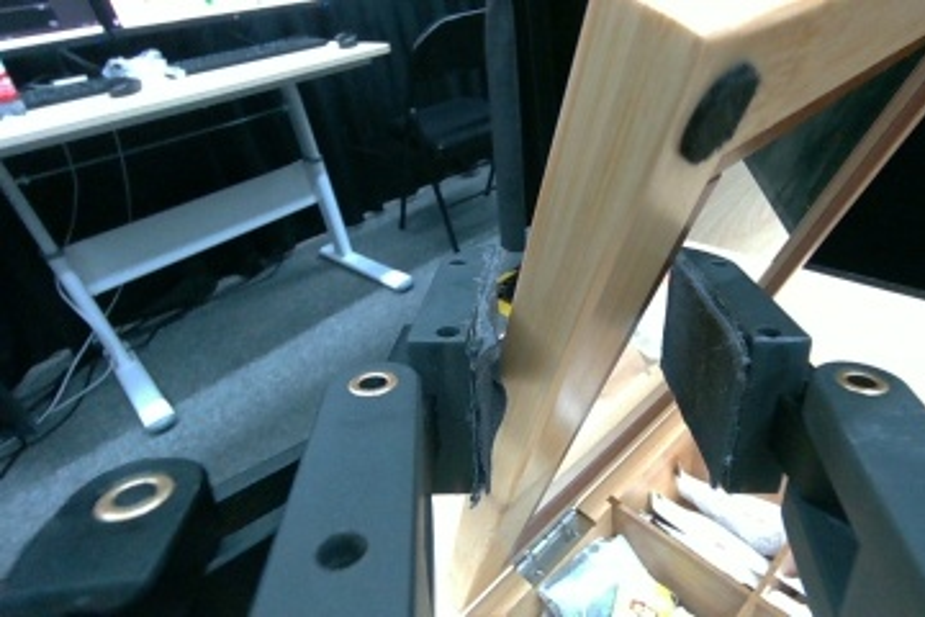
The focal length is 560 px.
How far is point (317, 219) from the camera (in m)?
2.256
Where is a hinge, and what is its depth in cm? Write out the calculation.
Location: (551, 548)
Endpoints: (523, 577), (585, 515)
Size in pixels = √((585 - 523)² + (577 - 515)²) = 88 px
True size ≈ 3.7 cm
Depth = focal length × true size / size in pixels = 560 × 3.7 / 88 = 23.5 cm
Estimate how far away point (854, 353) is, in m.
0.431
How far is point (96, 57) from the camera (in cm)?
153.0
